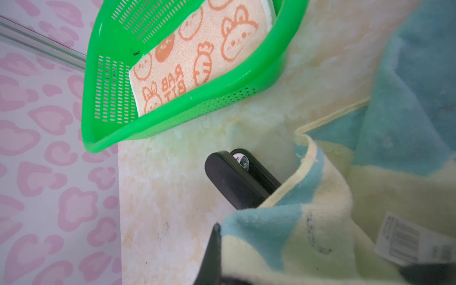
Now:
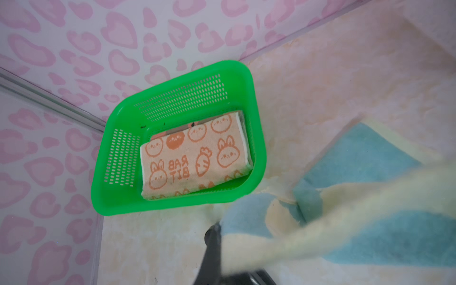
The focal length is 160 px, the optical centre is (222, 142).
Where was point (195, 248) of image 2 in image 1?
[206, 187]
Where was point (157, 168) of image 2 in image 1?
[151, 94]
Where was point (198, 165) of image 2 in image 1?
[196, 73]
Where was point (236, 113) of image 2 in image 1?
out of view
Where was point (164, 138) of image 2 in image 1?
[153, 50]
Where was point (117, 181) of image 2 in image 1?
[112, 118]
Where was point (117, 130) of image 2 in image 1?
[102, 57]
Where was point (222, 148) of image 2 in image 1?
[228, 32]
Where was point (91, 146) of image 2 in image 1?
hidden
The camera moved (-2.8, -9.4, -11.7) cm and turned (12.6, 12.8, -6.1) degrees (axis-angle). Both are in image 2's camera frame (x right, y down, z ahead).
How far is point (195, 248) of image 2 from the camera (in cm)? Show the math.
Same point in image 1: (206, 187)
Lens distortion: small, but non-square pixels can throw off triangulation
Estimated depth ≈ 32.3 cm
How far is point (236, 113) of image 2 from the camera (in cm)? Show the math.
Same point in image 1: out of view, so can't triangulate
Estimated depth ≈ 34.0 cm
